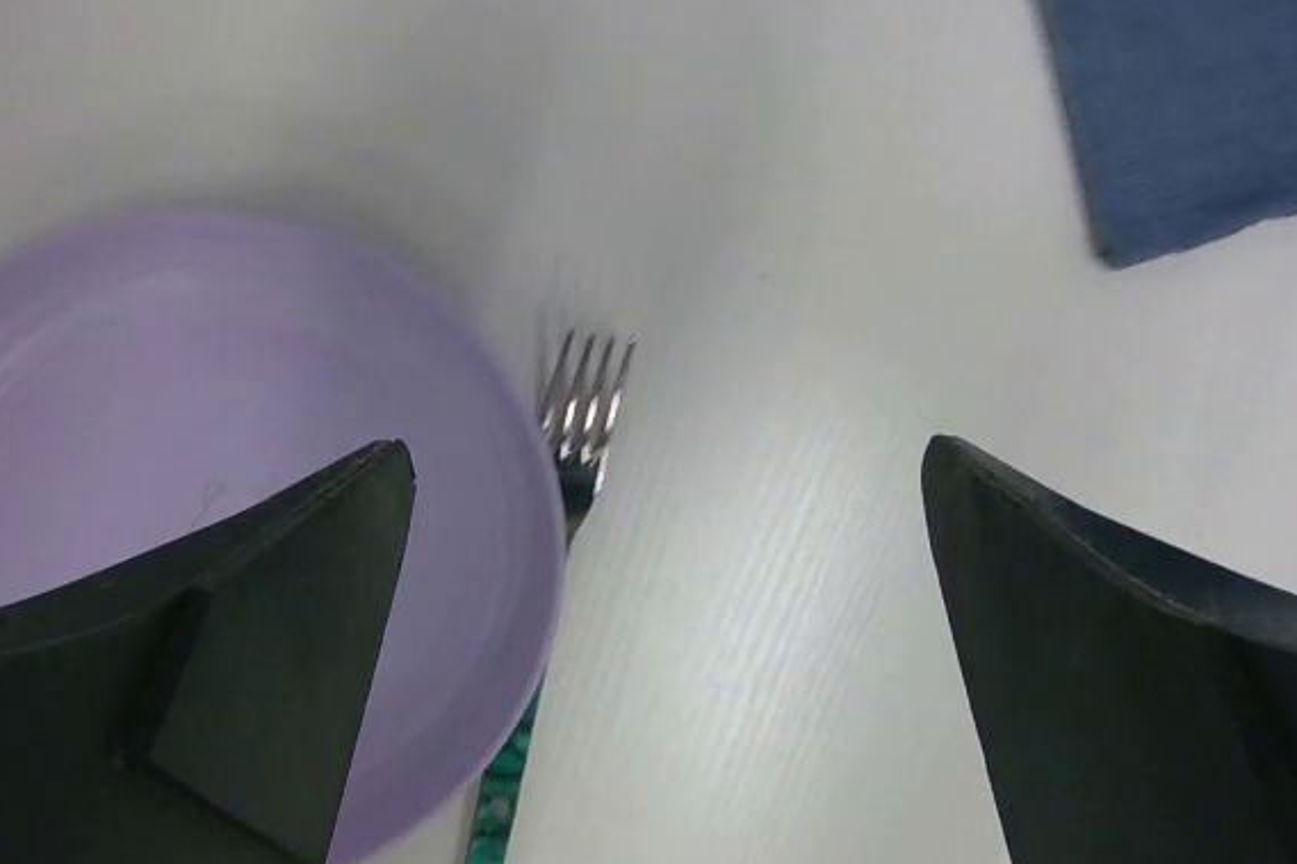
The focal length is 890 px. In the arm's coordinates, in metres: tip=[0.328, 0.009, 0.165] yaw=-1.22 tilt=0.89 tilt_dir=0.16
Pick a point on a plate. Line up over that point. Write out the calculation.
Plate: pixel (147, 459)
Going straight down, the gripper lands at: (568, 404)
Offset right in the image: about -0.126 m
Offset up in the image: about -0.015 m
Image right, in the arm's axes = (cos(yaw), sin(yaw)) = (cos(-1.22), sin(-1.22)) = (0.344, -0.939)
Image up, in the arm's axes = (-sin(yaw), cos(yaw)) = (0.939, 0.344)
Move = offset right * image right + offset up * image up = -0.126 * (0.344, -0.939) + (-0.015) * (0.939, 0.344) = (-0.057, 0.113) m
Target = tip + move = (0.328, 0.009) + (-0.057, 0.113) = (0.271, 0.122) m
Distance to move = sqrt((-0.057)^2 + 0.113^2) = 0.127 m
Already lined up (within 0.02 m)? 0.127 >= 0.02, so no
